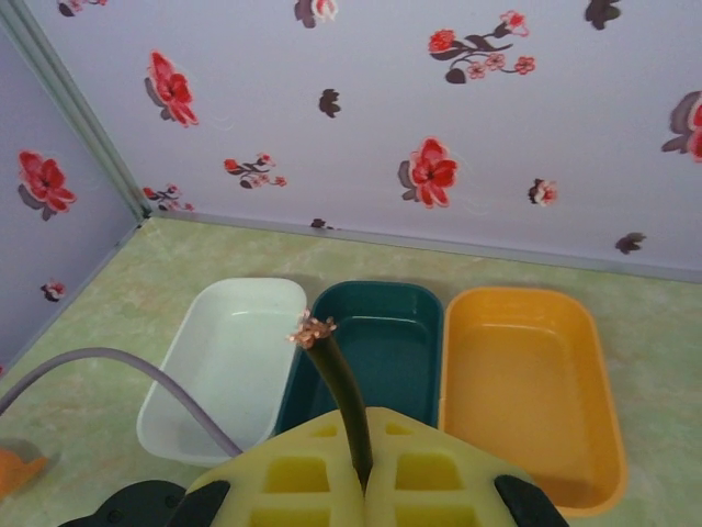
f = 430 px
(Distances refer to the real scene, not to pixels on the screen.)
### Kindly provide the distance between the point at <393, 236> and the point at <588, 68>.
0.361 metres

### Report the depth value at the point at <407, 484>.
0.072 metres

### Find the distance between the point at <349, 148> and the camera.
0.634 metres

### Estimate how far the point at <385, 171> lies from the point at <349, 148> in the physical scene.
0.064 metres

### does the point at <588, 68> sit closer to the lens than the point at <393, 236> does
True or false?
true

### In terms of distance to the camera, which is greater: the point at <385, 171> or the point at <426, 81>?
the point at <385, 171>

